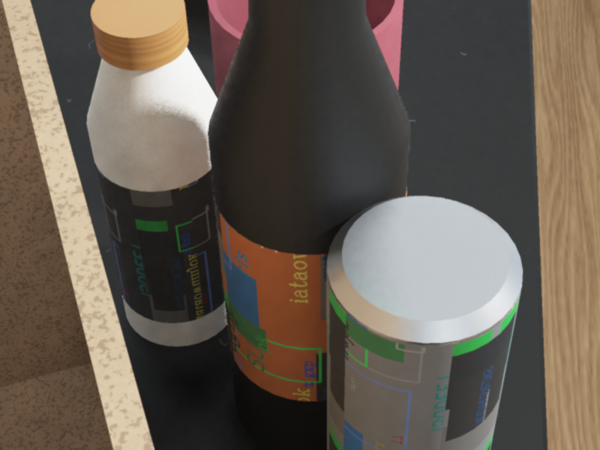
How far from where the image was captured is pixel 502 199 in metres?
0.507

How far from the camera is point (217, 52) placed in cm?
44.1

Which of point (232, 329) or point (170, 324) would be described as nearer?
point (232, 329)

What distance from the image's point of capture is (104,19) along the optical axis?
360mm

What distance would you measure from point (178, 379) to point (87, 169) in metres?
0.129

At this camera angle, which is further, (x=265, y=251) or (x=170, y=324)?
(x=170, y=324)

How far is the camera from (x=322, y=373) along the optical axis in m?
0.376

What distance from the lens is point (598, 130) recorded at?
1.850 metres

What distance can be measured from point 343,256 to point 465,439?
0.069 meters

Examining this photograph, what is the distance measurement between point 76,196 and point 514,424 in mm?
266

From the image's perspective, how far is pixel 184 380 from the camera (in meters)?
0.444

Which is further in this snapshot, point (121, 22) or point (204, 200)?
point (204, 200)

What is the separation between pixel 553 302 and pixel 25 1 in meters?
1.433

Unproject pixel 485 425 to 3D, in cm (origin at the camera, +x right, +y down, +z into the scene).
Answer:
(5.5, 5.9, 33.6)

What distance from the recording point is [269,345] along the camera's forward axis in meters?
0.370

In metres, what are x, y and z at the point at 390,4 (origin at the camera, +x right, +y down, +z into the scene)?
(0.036, -0.088, 0.454)

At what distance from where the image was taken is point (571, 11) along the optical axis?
2.068m
